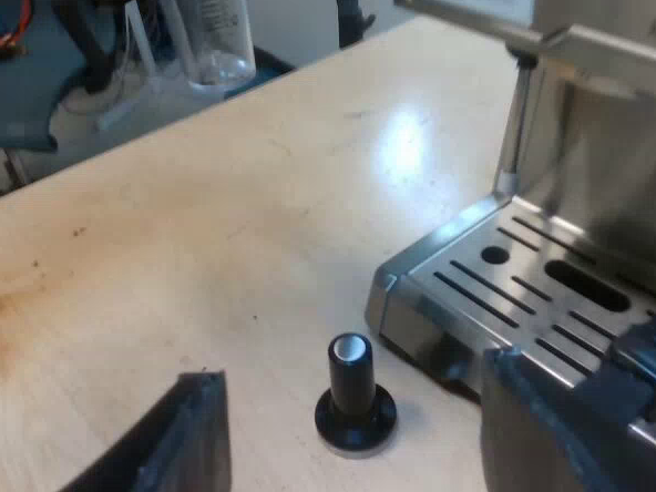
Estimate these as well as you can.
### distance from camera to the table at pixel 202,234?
567 mm

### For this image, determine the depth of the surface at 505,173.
442 mm

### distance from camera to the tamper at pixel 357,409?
389 mm

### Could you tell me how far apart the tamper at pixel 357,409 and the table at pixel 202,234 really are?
240 mm

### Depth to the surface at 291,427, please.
415 mm

